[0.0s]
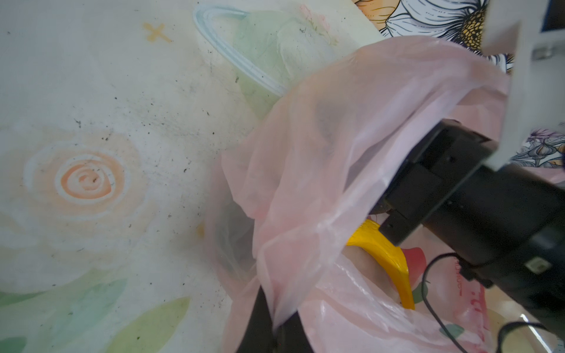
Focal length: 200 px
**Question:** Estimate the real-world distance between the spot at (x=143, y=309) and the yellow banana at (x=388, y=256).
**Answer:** 22.2 centimetres

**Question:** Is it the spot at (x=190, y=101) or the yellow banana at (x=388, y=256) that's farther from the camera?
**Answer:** The yellow banana at (x=388, y=256)

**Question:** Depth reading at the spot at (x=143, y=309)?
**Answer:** 13.3 centimetres

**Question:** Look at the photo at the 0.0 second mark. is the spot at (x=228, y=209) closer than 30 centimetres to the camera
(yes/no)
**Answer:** Yes

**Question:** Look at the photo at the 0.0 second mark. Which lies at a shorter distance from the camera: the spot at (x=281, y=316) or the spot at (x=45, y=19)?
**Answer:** The spot at (x=281, y=316)

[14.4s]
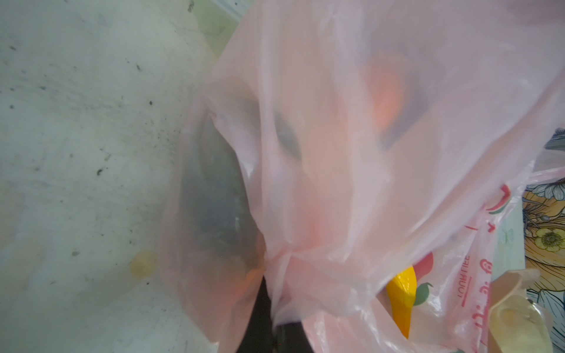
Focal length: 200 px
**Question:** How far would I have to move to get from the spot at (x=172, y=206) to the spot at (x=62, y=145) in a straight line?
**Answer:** 5.5 centimetres

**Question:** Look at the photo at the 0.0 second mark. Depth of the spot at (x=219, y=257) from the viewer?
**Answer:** 16.2 centimetres

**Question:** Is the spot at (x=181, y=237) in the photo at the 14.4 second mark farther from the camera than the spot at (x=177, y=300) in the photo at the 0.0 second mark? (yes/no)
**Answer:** No

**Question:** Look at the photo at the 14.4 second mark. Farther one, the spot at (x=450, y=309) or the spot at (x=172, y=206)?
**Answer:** The spot at (x=450, y=309)

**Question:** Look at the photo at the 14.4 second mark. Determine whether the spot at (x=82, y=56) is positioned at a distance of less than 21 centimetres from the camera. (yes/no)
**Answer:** Yes

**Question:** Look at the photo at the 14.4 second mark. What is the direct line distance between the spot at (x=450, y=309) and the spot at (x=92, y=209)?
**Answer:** 28.1 centimetres

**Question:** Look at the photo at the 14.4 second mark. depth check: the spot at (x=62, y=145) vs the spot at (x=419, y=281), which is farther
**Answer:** The spot at (x=419, y=281)

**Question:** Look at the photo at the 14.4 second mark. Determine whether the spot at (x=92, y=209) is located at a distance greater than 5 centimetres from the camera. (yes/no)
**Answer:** Yes

